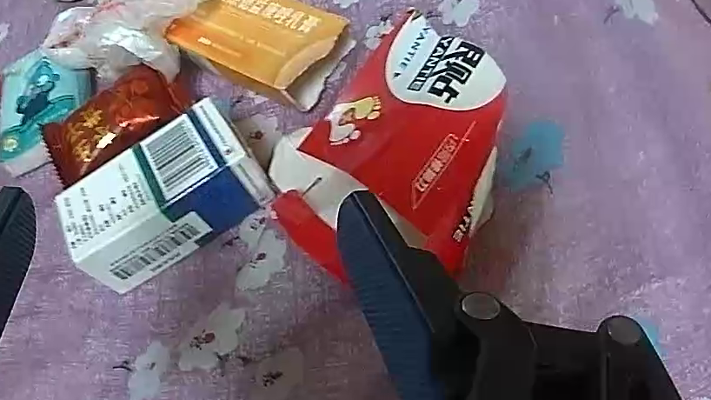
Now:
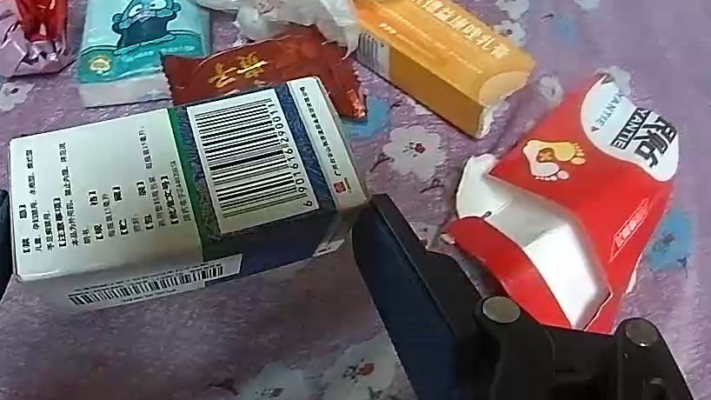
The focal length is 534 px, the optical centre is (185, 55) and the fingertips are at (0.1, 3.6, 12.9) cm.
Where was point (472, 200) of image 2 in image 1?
[285, 177]
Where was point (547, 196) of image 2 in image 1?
[340, 160]
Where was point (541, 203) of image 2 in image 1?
[337, 169]
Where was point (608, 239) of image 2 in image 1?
[408, 188]
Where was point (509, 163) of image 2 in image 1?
[317, 132]
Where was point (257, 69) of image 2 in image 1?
[96, 118]
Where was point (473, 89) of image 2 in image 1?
[272, 76]
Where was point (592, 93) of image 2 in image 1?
[400, 35]
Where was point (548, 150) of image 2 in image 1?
[350, 111]
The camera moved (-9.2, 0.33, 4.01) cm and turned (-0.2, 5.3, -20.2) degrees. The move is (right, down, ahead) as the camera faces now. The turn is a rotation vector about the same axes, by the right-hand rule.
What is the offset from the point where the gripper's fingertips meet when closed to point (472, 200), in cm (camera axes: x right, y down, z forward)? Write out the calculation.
Match in image 1: (285, 177)
Lens distortion: too large to triangulate
Depth ≈ 15.3 cm
Right of the camera ≈ 9.5 cm
Down from the camera ≈ 4.8 cm
Offset = (right, down, depth) − fingertips = (9.5, 4.8, 15.3) − (0.1, 3.6, 12.9) = (9.4, 1.2, 2.4) cm
Between the fingers? no
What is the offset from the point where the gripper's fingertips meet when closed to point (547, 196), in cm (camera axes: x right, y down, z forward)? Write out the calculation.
Match in image 1: (340, 160)
Lens distortion: too large to triangulate
Depth ≈ 13.3 cm
Right of the camera ≈ 11.2 cm
Down from the camera ≈ 4.3 cm
Offset = (right, down, depth) − fingertips = (11.2, 4.3, 13.3) − (0.1, 3.6, 12.9) = (11.1, 0.7, 0.4) cm
Between the fingers? no
